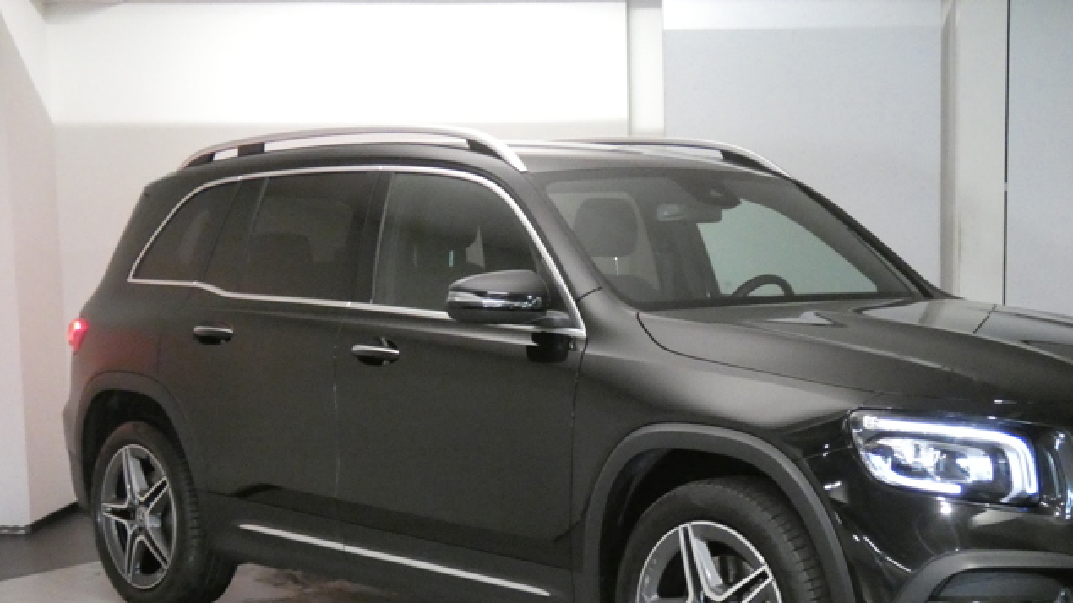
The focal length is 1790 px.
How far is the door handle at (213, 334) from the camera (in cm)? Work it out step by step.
Edge pixels: (192, 333), (233, 336)
Actual size ≈ 13.9 cm
Apparent size = sqrt((233 - 192)^2 + (336 - 333)^2) = 41 px
Distance from the camera = focal length * actual size / apparent size = 1790 * 13.9 / 41 = 606.9 cm
